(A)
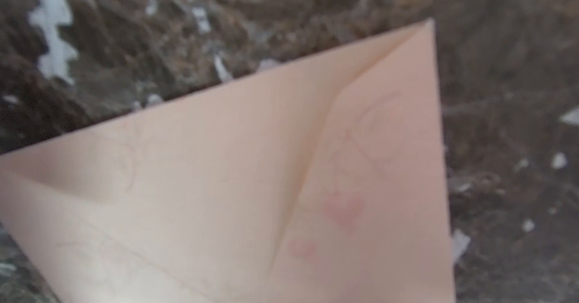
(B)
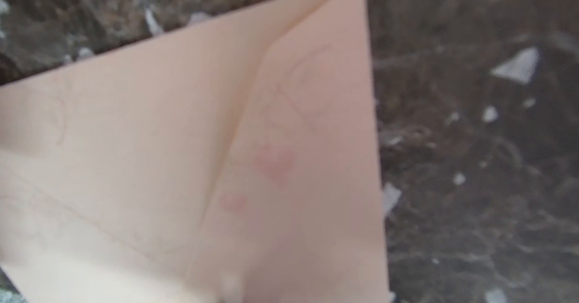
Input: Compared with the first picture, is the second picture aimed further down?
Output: yes
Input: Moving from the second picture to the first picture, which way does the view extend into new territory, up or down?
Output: up
